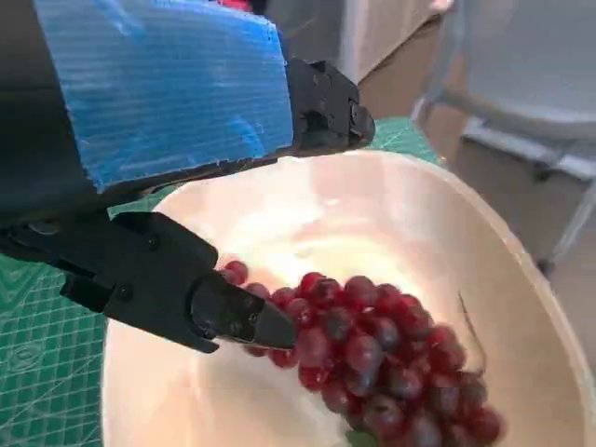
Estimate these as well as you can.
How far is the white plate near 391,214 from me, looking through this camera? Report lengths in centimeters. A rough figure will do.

28 centimeters

